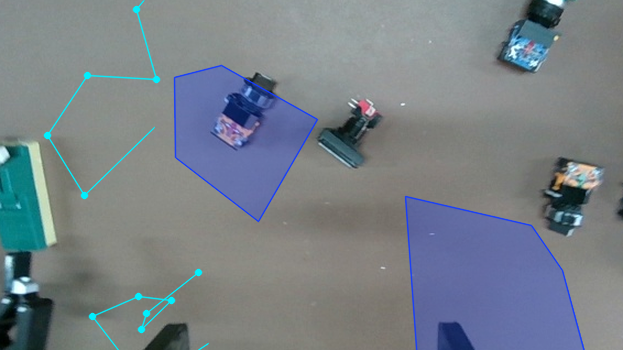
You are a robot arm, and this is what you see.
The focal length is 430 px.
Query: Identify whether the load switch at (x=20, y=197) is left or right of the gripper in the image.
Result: left
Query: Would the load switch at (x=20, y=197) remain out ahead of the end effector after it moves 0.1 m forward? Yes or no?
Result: Yes
